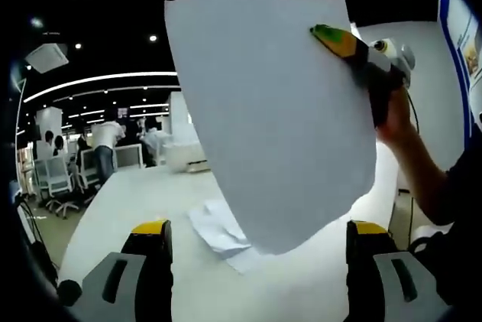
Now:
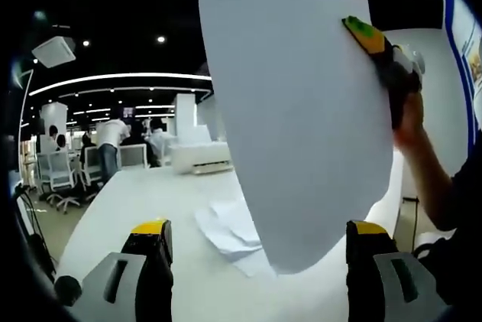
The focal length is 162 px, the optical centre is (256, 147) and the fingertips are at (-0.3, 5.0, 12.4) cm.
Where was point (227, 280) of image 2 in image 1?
[220, 277]
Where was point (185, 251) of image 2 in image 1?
[180, 249]
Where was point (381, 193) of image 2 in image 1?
[367, 187]
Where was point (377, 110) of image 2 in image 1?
[356, 110]
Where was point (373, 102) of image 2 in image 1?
[351, 102]
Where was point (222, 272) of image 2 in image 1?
[215, 270]
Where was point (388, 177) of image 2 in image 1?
[373, 173]
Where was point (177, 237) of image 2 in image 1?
[176, 236]
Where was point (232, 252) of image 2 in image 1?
[225, 249]
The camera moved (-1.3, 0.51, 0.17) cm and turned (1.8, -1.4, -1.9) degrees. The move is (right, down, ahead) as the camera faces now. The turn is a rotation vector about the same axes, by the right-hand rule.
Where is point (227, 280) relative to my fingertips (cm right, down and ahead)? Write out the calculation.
Match in image 1: (220, 277)
Lens distortion: too large to triangulate
Estimated depth ≈ 16.6 cm
Right of the camera ≈ -4.1 cm
Down from the camera ≈ 18.5 cm
From the fingertips = (right, down, depth) - fingertips = (-4.1, 18.5, 16.6) - (-0.3, 5.0, 12.4) = (-3.8, 13.5, 4.2) cm
Is that point where the fingertips would close? no
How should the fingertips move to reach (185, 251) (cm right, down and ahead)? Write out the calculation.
Match in image 1: (180, 249)
Lens distortion: too large to triangulate
Estimated depth ≈ 22.2 cm
Right of the camera ≈ -12.6 cm
Down from the camera ≈ 18.3 cm
From the fingertips = (right, down, depth) - fingertips = (-12.6, 18.3, 22.2) - (-0.3, 5.0, 12.4) = (-12.3, 13.3, 9.8) cm
Is that point where the fingertips would close? no
